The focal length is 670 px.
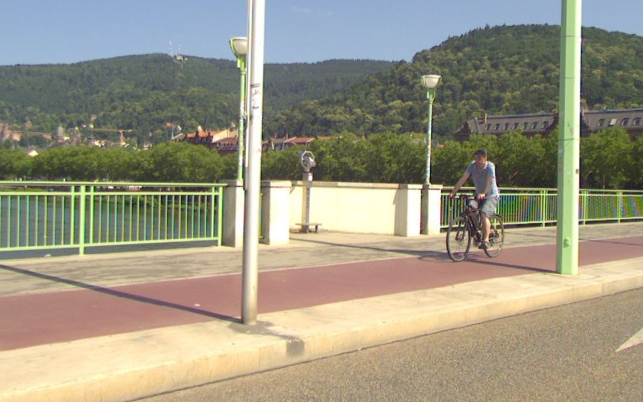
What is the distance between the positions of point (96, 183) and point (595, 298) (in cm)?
717

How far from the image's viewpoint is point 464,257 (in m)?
11.0

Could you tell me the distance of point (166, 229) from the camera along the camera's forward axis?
35.0ft

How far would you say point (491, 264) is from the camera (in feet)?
34.5

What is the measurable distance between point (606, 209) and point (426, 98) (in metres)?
9.47

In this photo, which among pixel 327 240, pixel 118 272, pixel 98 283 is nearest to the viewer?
pixel 98 283

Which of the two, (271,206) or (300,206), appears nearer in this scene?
(271,206)

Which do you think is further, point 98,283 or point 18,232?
point 18,232

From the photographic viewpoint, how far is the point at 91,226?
9808 millimetres

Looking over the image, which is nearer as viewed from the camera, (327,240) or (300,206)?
(327,240)

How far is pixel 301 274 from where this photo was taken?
8808mm

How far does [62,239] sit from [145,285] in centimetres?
265

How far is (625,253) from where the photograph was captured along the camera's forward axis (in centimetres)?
1278

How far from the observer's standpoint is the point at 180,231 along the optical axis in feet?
35.7

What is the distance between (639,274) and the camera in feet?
34.5

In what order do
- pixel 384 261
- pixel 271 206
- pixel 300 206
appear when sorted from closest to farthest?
pixel 384 261 → pixel 271 206 → pixel 300 206

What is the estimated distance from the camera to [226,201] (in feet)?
37.9

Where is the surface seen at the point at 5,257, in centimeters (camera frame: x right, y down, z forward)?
(-439, 75, 904)

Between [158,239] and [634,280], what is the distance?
7.27 m

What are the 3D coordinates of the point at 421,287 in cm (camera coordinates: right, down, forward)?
(120, 100, 820)

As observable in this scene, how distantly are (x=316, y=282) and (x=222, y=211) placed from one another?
12.9ft

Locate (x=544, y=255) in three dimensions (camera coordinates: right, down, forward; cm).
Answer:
(387, 90, 1197)

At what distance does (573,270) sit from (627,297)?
35.9 inches
